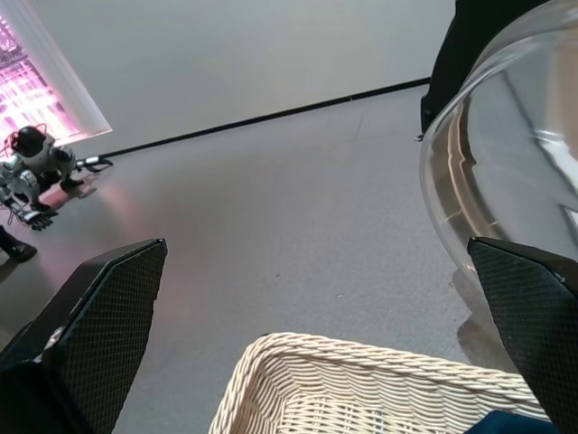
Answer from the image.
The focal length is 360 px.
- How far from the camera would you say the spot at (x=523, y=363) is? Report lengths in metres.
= 0.082
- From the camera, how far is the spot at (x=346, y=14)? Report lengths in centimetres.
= 161.9
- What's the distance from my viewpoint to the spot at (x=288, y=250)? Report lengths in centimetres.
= 107.9
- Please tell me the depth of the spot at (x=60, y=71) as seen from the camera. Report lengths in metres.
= 2.249
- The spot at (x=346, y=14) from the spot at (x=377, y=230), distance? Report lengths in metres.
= 1.150
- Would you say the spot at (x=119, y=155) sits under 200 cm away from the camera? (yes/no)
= no
